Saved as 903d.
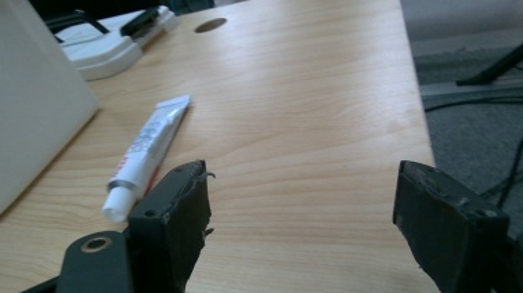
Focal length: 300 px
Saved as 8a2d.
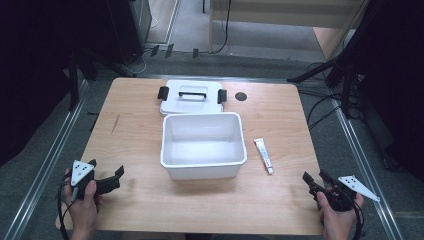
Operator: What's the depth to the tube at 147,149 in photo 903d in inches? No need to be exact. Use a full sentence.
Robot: The distance between the camera and the tube at 147,149 in photo 903d comes out to 8 inches.
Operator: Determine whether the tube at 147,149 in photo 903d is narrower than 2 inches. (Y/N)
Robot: Y
